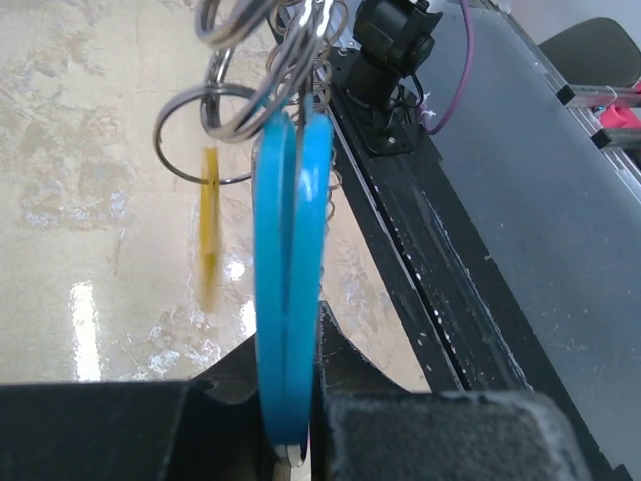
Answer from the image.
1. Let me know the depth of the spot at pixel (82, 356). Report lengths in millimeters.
273 millimeters from the camera.
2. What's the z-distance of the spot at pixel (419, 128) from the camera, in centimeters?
The spot at pixel (419, 128) sits about 53.9 centimeters away.
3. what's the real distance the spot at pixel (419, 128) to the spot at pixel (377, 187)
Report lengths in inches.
My estimate is 5.6 inches.
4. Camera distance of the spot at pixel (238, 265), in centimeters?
Estimated at 35.0 centimeters.
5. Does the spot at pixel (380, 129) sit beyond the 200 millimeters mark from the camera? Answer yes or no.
yes
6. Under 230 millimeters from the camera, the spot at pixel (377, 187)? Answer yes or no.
no
